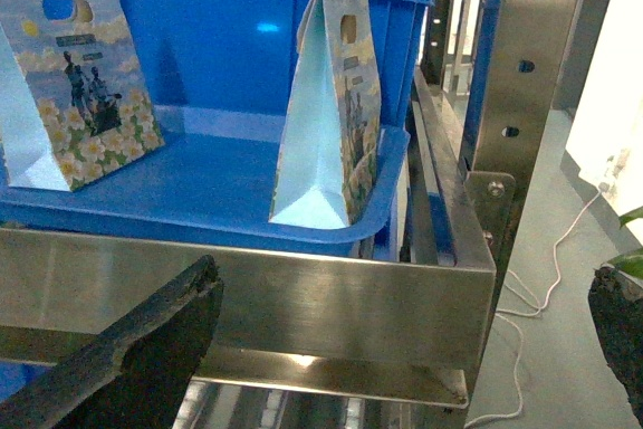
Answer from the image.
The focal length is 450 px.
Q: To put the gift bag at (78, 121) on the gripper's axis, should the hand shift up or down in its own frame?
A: down
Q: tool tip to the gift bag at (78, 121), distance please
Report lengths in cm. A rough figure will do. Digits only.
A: 34
